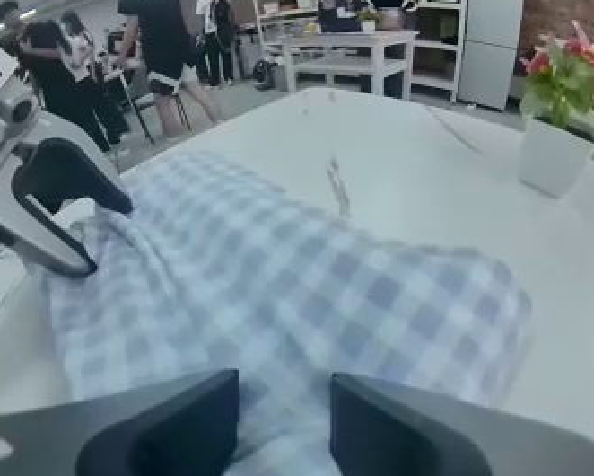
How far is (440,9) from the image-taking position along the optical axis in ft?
7.104

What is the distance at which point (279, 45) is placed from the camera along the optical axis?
3.506 metres

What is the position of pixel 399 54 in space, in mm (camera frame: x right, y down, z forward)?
(747, -1326, 1681)

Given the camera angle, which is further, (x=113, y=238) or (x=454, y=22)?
(x=454, y=22)

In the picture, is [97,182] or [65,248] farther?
[97,182]

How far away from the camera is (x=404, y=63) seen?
63.67 inches

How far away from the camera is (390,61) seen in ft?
5.331

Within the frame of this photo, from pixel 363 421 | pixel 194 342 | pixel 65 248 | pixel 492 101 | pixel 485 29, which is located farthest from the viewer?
pixel 492 101

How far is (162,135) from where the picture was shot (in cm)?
267.8

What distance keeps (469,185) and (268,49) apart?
176.71 inches

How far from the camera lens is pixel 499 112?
7.702 feet

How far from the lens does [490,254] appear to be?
17.3 centimetres

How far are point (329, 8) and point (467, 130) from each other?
1605 millimetres

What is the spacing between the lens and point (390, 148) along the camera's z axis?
0.991 ft

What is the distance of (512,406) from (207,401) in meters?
0.135

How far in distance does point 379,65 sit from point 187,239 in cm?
161.4

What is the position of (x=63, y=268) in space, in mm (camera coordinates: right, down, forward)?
(-169, 22, 158)
